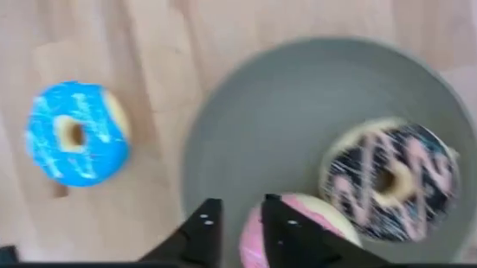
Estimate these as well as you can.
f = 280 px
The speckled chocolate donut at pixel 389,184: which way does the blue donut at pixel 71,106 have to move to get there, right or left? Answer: right
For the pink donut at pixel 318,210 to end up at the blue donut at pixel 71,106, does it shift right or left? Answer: left
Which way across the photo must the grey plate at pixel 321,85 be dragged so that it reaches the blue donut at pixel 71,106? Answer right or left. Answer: left
